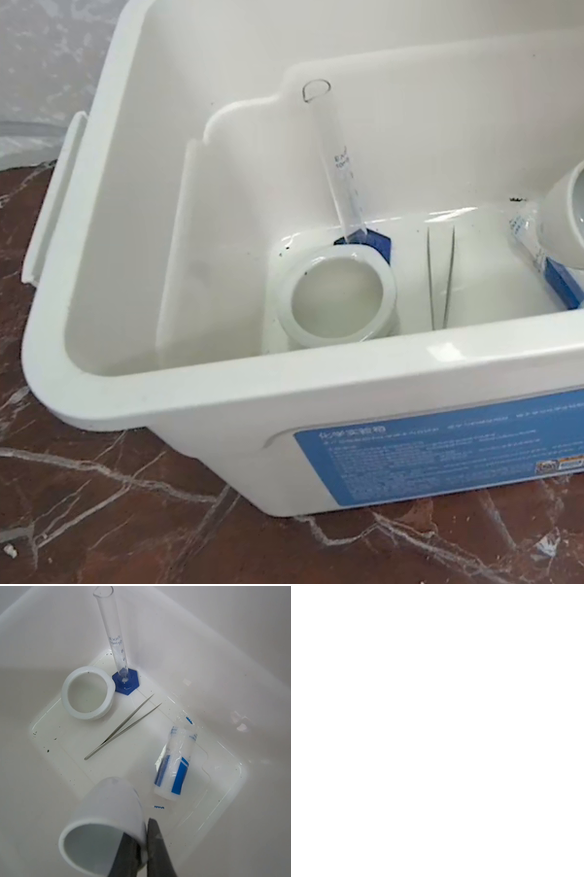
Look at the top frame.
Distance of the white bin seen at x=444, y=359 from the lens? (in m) 0.198 m
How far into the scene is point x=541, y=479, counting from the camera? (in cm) 33.2 cm
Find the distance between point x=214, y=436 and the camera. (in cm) 25.6 cm
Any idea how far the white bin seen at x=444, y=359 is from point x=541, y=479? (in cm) 17.5 cm
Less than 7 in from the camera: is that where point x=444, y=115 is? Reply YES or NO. NO
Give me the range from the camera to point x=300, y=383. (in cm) 20.6 cm
